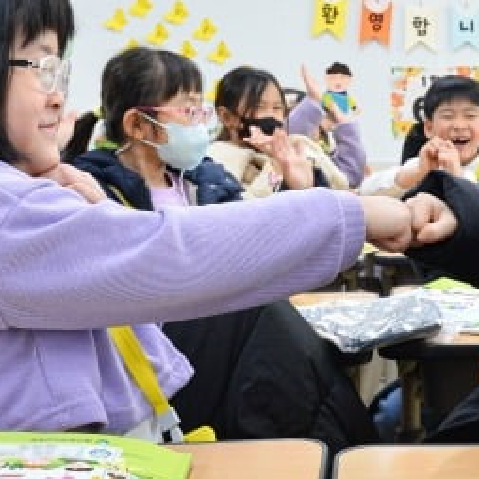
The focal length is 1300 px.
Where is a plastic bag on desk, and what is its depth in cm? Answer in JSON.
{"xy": [374, 321], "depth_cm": 176.6}
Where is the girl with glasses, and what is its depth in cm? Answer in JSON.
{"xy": [27, 217], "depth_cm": 107.4}
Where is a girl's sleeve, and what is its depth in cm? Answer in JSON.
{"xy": [165, 257], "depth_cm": 108.9}
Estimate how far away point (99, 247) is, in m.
1.086
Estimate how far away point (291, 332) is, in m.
1.552
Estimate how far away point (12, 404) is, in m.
1.128
